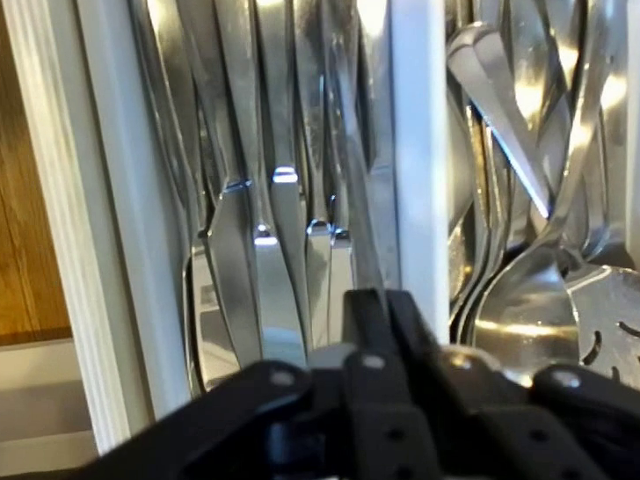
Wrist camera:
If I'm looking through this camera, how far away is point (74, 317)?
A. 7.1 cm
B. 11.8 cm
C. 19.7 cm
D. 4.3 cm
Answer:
C
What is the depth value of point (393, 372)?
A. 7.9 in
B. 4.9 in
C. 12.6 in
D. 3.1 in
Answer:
B
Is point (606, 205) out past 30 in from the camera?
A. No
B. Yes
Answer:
A
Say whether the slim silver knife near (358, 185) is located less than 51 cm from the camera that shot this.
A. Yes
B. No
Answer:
A
